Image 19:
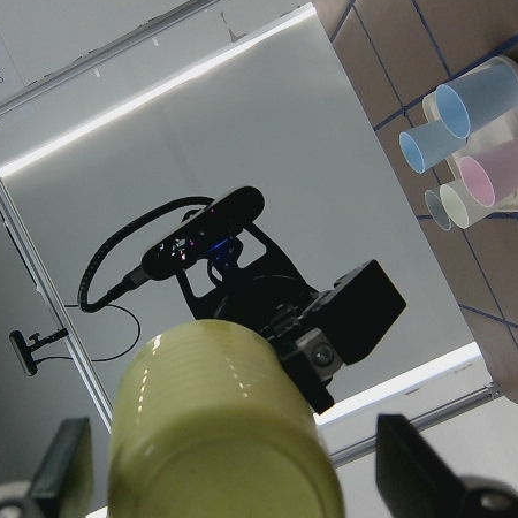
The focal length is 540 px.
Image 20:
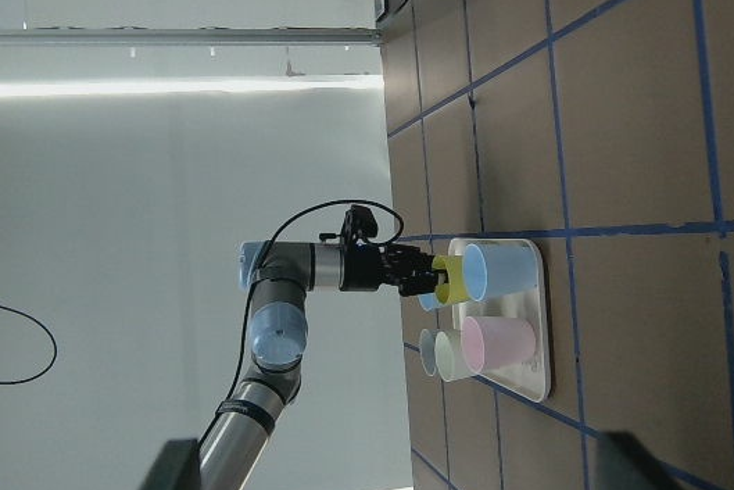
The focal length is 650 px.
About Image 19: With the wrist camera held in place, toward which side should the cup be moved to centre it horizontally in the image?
left

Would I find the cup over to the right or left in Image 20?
right

